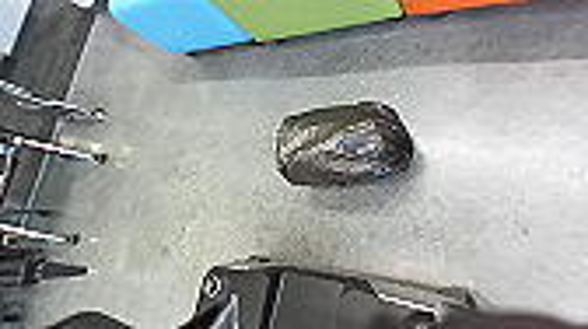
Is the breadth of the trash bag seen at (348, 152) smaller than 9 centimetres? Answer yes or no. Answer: no
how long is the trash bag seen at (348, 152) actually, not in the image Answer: 33.8 centimetres
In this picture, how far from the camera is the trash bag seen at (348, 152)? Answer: 79.1 centimetres
